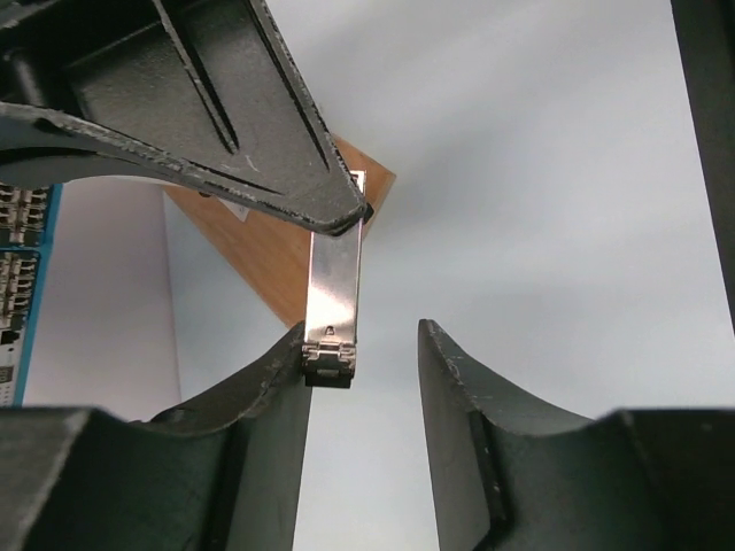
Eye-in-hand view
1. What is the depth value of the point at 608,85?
33.4 centimetres
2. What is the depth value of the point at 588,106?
34.2 centimetres
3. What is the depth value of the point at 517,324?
37.7 centimetres
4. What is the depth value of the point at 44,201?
27.7 centimetres
